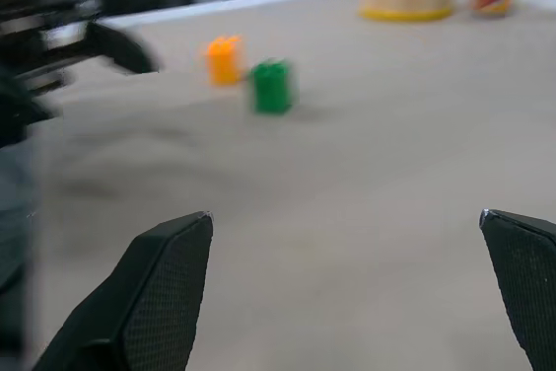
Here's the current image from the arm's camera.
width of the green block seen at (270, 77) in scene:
3.5 centimetres
